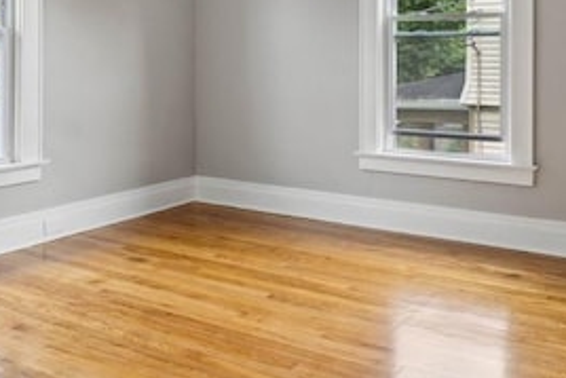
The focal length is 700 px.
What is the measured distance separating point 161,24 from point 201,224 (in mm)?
1439

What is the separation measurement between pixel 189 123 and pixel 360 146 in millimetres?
1422

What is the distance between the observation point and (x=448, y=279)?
3456mm

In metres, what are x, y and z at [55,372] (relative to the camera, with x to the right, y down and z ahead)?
(-0.76, 0.61, 2.57)

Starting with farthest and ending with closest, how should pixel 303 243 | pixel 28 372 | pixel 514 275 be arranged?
pixel 303 243, pixel 514 275, pixel 28 372

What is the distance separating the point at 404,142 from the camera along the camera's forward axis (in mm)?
4390

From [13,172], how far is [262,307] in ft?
5.94

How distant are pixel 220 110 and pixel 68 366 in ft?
9.17

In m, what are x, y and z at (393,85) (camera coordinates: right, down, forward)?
(0.71, -0.66, 4.37)

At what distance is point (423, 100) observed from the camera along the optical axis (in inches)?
168

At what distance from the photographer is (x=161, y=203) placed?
16.6ft

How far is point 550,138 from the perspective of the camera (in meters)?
3.74

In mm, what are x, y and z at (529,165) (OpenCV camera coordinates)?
(1373, -131, 3803)

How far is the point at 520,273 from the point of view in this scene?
3.51 meters

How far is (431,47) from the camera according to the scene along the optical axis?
4174 mm

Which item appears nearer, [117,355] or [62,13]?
[117,355]

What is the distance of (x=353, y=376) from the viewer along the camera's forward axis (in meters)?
2.48

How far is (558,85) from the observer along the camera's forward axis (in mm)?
3669

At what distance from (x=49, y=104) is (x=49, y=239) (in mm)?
794

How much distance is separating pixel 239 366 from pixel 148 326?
553 millimetres

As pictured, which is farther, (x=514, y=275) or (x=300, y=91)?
(x=300, y=91)

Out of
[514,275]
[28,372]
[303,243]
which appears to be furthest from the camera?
[303,243]

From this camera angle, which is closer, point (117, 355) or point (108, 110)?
point (117, 355)
